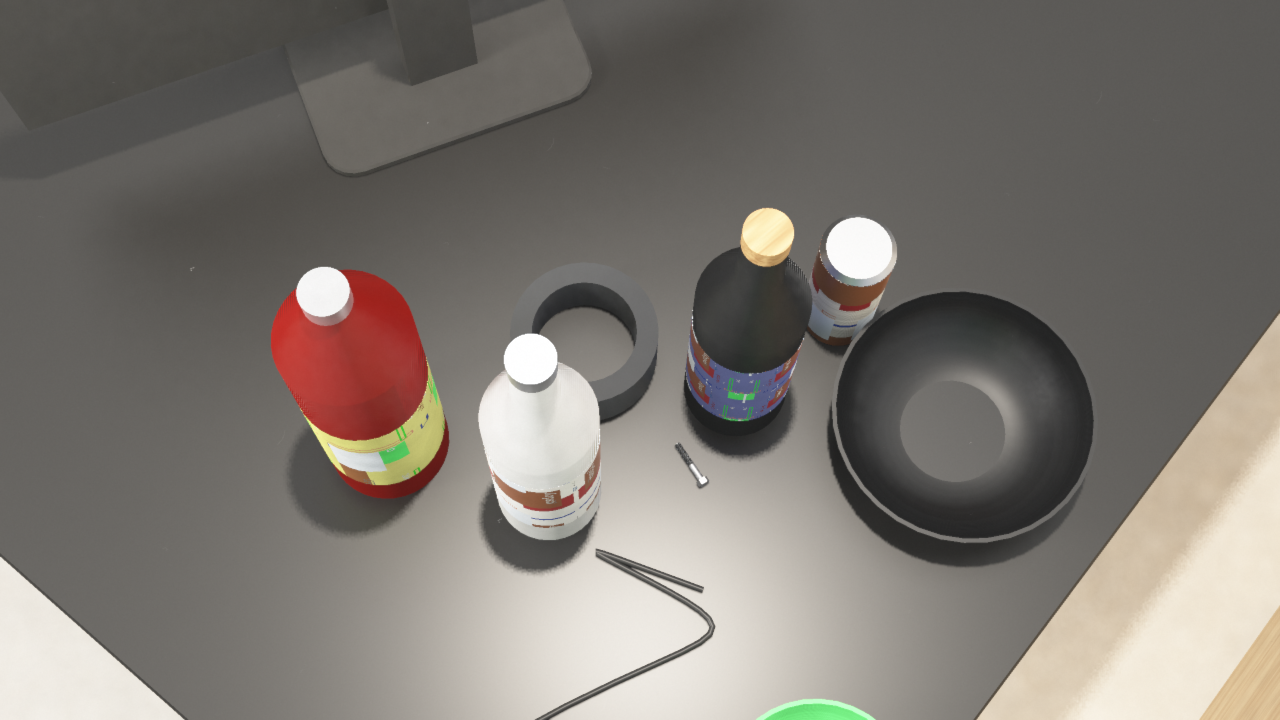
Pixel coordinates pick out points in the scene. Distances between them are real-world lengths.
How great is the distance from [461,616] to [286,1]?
0.453 metres

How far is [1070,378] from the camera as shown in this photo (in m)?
1.277

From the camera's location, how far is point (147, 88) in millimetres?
1284

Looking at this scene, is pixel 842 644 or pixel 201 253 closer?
pixel 842 644

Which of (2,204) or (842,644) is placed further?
(2,204)

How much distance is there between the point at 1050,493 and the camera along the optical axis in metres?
1.257

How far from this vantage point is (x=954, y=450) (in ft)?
4.249

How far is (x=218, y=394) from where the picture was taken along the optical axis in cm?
130.5

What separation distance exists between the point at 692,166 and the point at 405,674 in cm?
44.3

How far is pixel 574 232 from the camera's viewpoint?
53.13 inches

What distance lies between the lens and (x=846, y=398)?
1276mm

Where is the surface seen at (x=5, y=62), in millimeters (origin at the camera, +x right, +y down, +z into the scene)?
(-427, -200, 1188)

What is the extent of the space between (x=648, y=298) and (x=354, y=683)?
344 mm

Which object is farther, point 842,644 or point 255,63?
point 255,63

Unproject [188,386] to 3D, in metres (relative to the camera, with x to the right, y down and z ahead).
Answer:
(-0.334, 0.020, 1.307)

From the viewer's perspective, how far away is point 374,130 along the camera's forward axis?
53.67 inches

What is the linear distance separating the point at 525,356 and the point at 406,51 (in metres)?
0.411

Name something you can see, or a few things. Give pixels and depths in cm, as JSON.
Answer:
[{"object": "bottle", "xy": [747, 329], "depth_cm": 110.6}]
